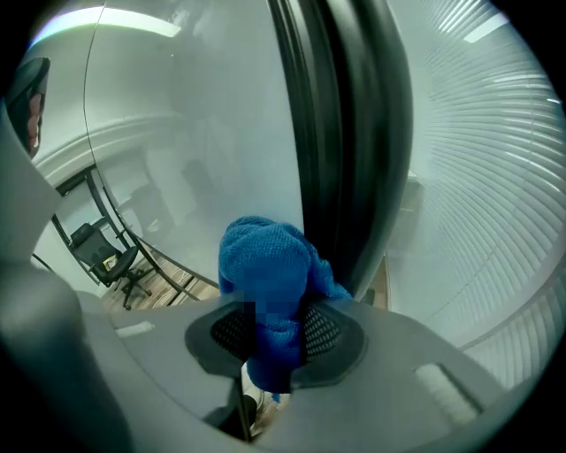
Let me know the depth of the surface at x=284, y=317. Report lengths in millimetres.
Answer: 83 millimetres.
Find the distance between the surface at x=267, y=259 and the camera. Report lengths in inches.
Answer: 3.4 inches.
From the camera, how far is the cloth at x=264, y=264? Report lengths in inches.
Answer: 3.4 inches.
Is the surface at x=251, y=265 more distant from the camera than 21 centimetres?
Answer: No.
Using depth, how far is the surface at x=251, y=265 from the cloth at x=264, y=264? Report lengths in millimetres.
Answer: 9 millimetres.
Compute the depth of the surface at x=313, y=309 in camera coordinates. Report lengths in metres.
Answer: 0.081 metres.
